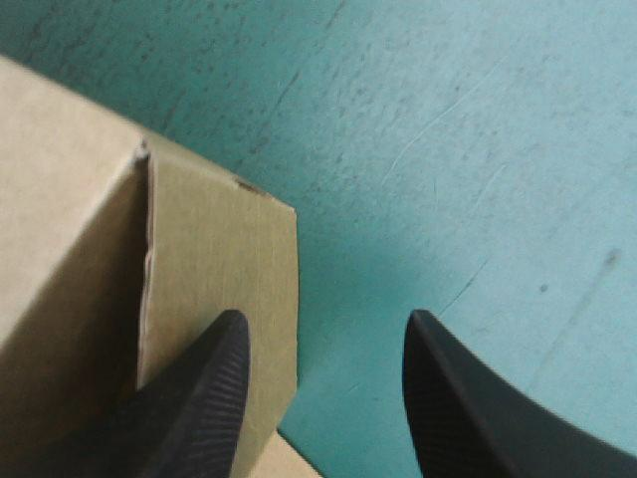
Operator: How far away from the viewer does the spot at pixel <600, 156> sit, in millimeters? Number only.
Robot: 252
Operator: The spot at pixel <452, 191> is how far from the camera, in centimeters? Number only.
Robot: 26.1
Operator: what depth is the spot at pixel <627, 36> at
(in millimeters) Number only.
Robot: 252
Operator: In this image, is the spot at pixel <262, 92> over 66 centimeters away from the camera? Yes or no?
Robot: no
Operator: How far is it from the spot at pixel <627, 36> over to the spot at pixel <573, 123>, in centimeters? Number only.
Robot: 5.2
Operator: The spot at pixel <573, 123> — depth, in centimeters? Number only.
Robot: 25.4
